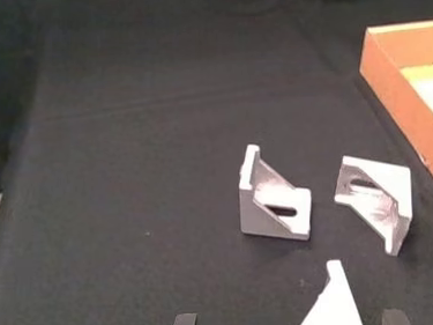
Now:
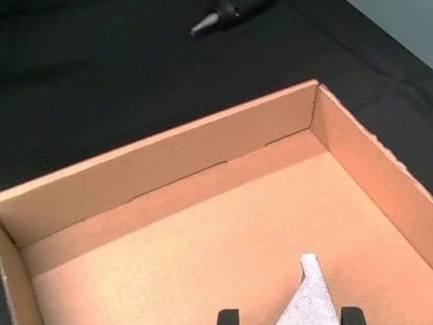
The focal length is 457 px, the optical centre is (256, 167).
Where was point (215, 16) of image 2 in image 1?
out of view
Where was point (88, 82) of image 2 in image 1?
[385, 6]
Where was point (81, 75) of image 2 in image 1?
[379, 2]
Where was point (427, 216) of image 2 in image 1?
out of view
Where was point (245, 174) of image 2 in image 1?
out of view
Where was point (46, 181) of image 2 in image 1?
[399, 28]
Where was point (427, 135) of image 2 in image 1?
out of view
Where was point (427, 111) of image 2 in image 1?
out of view
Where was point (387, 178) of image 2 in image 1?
out of view
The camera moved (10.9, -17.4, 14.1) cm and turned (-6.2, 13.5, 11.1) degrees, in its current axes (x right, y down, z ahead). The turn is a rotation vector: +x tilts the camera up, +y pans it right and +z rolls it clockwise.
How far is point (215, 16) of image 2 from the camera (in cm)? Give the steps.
Same point in image 1: out of view, so can't triangulate
Depth by eye: about 38.0 cm
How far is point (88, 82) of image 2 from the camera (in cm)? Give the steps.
Same point in image 1: (385, 6)
Lens distortion: small
With the camera's turn undone = (385, 6) rotated by (6.2, -13.5, -11.1) degrees = (240, -58)
Parallax in x = 240 - 88 = 152 px
Pixels from centre = 240 - 256 = -16 px
Depth = (focal length * move right - pixels from centre * move ahead) / parallax = (457 * 10.9 - (-16) * 14.1) / 152 = (4981.3 - (-225.6)) / 152 = 5206.9 / 152 = 34.3 cm
